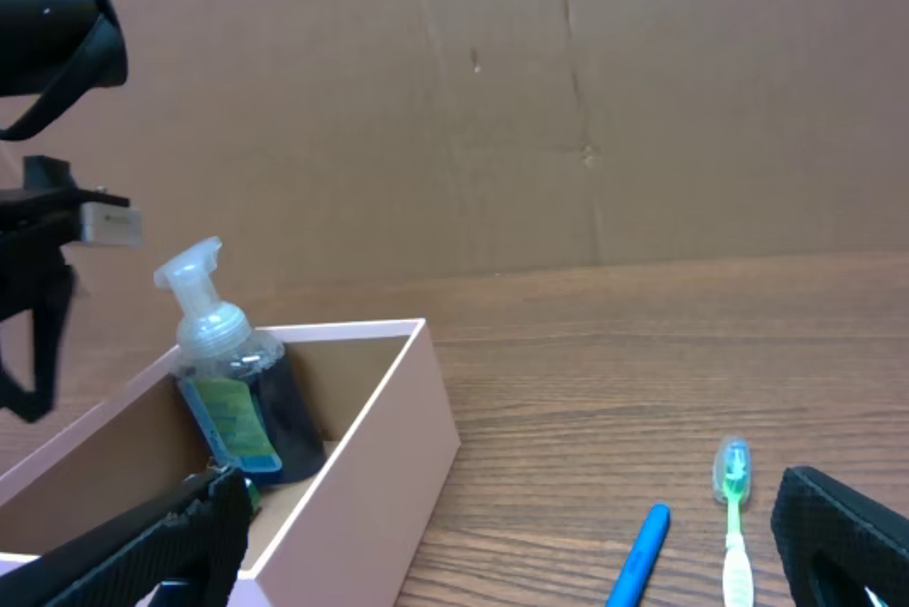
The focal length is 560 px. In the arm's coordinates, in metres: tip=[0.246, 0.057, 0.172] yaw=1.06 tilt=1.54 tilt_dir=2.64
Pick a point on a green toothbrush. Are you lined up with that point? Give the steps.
Green toothbrush: pixel (732, 460)
Where the gripper would land if it went straight down: below the image
Gap right in the image ≈ 0.100 m
Gap up in the image ≈ 0.171 m
Image right, in the arm's axes = (cos(yaw), sin(yaw)) = (cos(1.06), sin(1.06)) = (0.489, 0.872)
Image up, in the arm's axes = (-sin(yaw), cos(yaw)) = (-0.872, 0.489)
Move = gap right × image right + gap up × image up = 0.100 × (0.489, 0.872) + 0.171 × (-0.872, 0.489) = (-0.100, 0.171) m
New position = tip + move = (0.246, 0.057) + (-0.100, 0.171) = (0.146, 0.228) m
Length of the move = √((-0.100)² + 0.171²) = 0.198 m
Lined up (within 0.02 m)? 0.198 ≥ 0.02, so no
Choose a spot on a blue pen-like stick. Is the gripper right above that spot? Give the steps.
Blue pen-like stick: pixel (636, 571)
Where the gripper would land if it went straight down: below the image
Gap right in the image ≈ 0.034 m
Gap up in the image ≈ 0.113 m
Image right, in the arm's axes = (cos(yaw), sin(yaw)) = (cos(1.06), sin(1.06)) = (0.489, 0.872)
Image up, in the arm's axes = (-sin(yaw), cos(yaw)) = (-0.872, 0.489)
Move = gap right × image right + gap up × image up = 0.034 × (0.489, 0.872) + 0.113 × (-0.872, 0.489) = (-0.082, 0.085) m
New position = tip + move = (0.246, 0.057) + (-0.082, 0.085) = (0.164, 0.142) m
Length of the move = √((-0.082)² + 0.085²) = 0.118 m
Lined up (within 0.02 m)? 0.118 ≥ 0.02, so no
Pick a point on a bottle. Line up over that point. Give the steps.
Bottle: pixel (233, 370)
Where the gripper would land if it went straight down: below the image
Gap right in the image ≈ -0.193 m
Gap up in the image ≈ 0.224 m
Image right, in the arm's axes = (cos(yaw), sin(yaw)) = (cos(1.06), sin(1.06)) = (0.489, 0.872)
Image up, in the arm's axes = (-sin(yaw), cos(yaw)) = (-0.872, 0.489)
Move = gap right × image right + gap up × image up = -0.193 × (0.489, 0.872) + 0.224 × (-0.872, 0.489) = (-0.290, -0.059) m
New position = tip + move = (0.246, 0.057) + (-0.290, -0.059) = (-0.044, -0.002) m
Length of the move = √((-0.290)² + (-0.059)²) = 0.296 m
Already lined up (within 0.02 m)? 0.296 ≥ 0.02, so no
